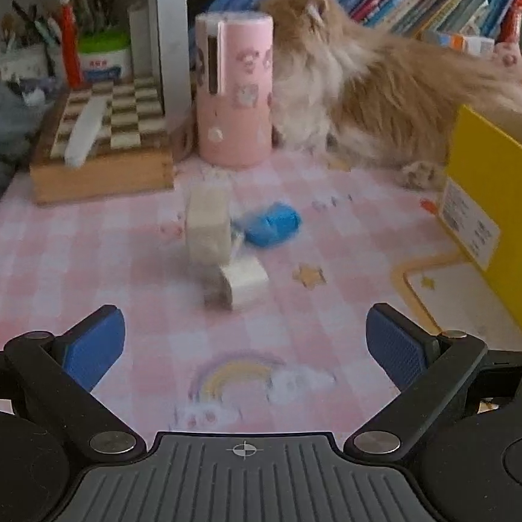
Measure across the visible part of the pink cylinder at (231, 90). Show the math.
Physical size ≈ 8.1 cm
Opposite edges: (195, 90), (272, 90)
Size in pixels = 272 − 195 = 77 px
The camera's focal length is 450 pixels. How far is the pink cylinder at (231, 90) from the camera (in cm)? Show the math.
Depth = focal length × physical size / size in pixels = 450 × 8.1 / 77 = 47.3 cm
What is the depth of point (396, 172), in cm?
48.7
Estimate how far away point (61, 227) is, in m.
0.393
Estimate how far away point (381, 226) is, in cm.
40.0
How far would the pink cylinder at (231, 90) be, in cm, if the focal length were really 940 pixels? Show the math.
Depth = focal length × physical size / size in pixels = 940 × 8.1 / 77 = 98.9 cm
